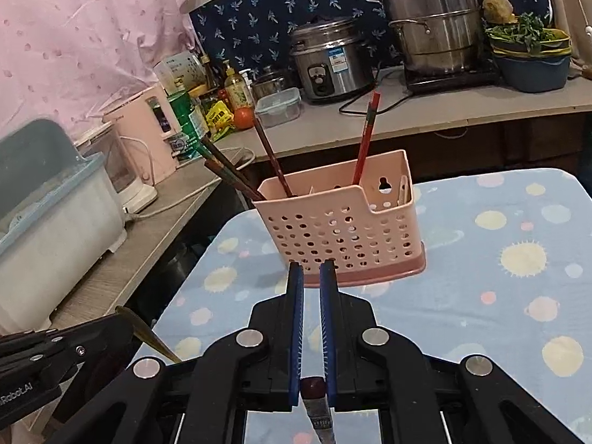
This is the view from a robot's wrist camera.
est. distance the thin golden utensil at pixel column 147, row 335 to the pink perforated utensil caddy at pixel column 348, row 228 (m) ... 0.26
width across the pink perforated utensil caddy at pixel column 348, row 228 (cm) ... 18
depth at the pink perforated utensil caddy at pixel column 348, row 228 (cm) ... 38
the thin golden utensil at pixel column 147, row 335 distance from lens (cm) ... 17
